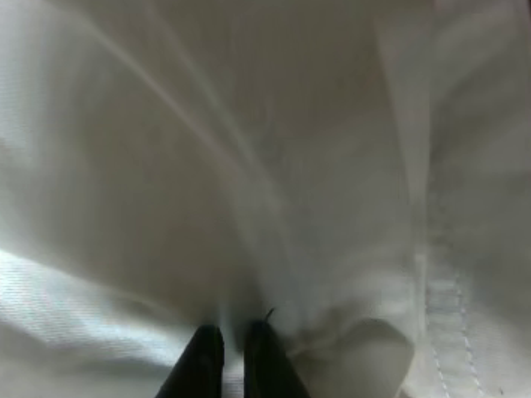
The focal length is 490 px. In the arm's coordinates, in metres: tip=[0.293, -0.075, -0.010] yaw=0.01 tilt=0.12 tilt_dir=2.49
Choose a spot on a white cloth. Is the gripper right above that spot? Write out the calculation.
White cloth: at (86, 171)
Where the gripper would land: (233, 354)
Offset right in the picture ≈ -0.026 m
Offset up in the picture ≈ 0.038 m
Picture right, in the arm's axes = (cos(yaw), sin(yaw)) = (cos(0.01), sin(0.01)) = (1.000, 0.010)
Picture up, in the arm's axes = (-sin(yaw), cos(yaw)) = (-0.010, 1.000)
Move = offset right * picture right + offset up * picture up = -0.026 * (1.000, 0.010) + 0.038 * (-0.010, 1.000) = (-0.026, 0.038) m
New position = tip + move = (0.293, -0.075) + (-0.026, 0.038) = (0.267, -0.037) m
Distance to move = sqrt((-0.026)^2 + 0.038^2) = 0.046 m
Lined up (within 0.02 m)? 0.046 >= 0.02, so no
